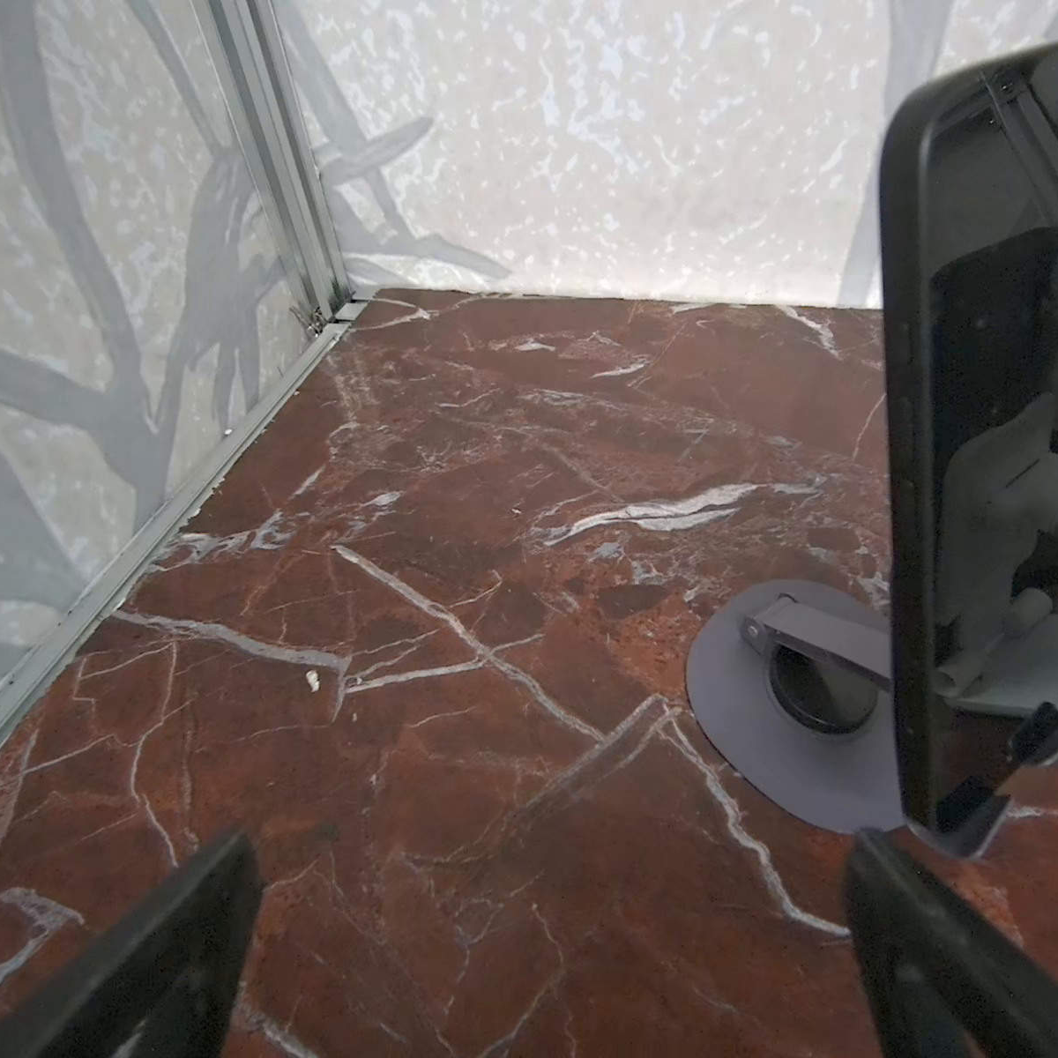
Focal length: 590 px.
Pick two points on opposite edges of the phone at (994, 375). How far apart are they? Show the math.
True size ~ 14.8 cm
Edges: (941, 845), (1031, 51)
Apparent size = sqrt((1031 - 941)**2 + (845 - 51)**2) = 799 px
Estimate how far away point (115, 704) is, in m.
0.21
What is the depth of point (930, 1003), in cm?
7.7
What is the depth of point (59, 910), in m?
0.17
